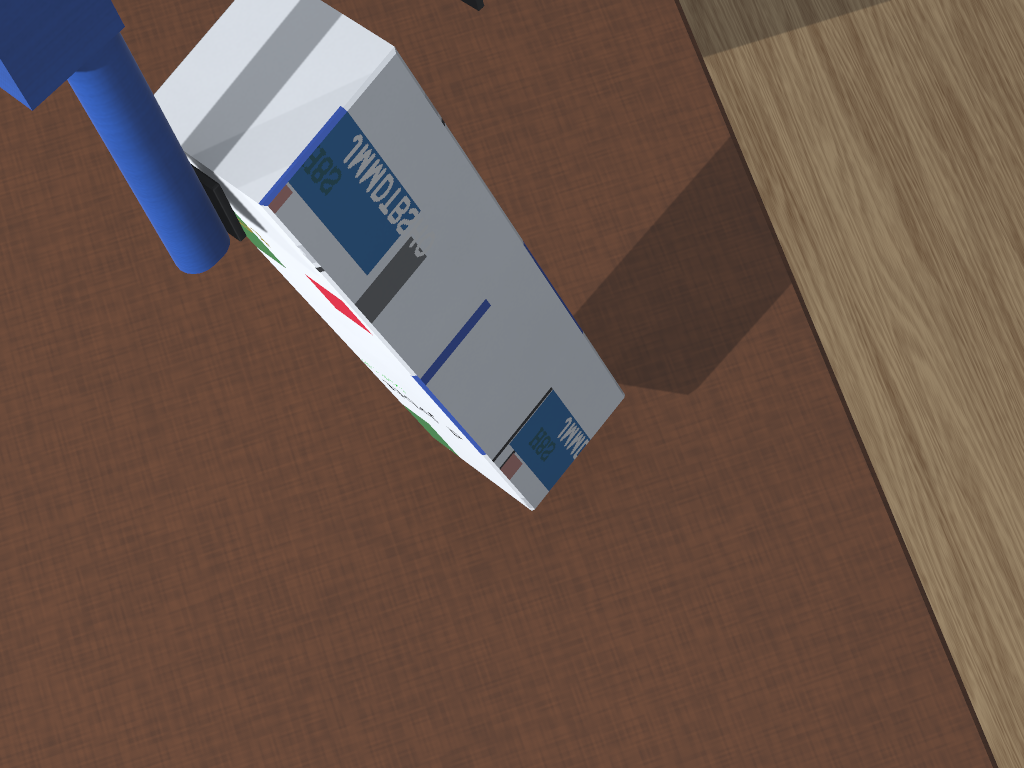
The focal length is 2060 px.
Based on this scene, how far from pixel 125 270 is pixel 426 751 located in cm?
17.1

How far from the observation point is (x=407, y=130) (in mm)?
426

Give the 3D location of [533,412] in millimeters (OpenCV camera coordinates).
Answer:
(6, 7, 534)

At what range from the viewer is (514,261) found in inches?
19.15

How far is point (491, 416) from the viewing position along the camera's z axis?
0.519 m

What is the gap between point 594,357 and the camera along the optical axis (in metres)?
0.544

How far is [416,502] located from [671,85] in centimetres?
15.5

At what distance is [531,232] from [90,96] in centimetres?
26.1

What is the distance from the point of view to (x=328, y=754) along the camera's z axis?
0.570 meters

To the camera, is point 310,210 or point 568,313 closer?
point 310,210

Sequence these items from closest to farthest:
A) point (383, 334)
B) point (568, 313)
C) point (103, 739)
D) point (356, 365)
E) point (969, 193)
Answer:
point (383, 334) → point (568, 313) → point (103, 739) → point (356, 365) → point (969, 193)

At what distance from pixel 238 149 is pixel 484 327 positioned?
0.101 meters

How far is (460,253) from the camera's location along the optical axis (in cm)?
46.6

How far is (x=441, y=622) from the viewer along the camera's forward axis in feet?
1.912

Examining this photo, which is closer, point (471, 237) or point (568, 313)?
point (471, 237)

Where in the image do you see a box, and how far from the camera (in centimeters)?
(390, 235), 44.1 centimeters

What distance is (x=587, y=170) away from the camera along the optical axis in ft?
2.067

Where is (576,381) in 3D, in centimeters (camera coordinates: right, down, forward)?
(1.7, -0.1, 54.3)
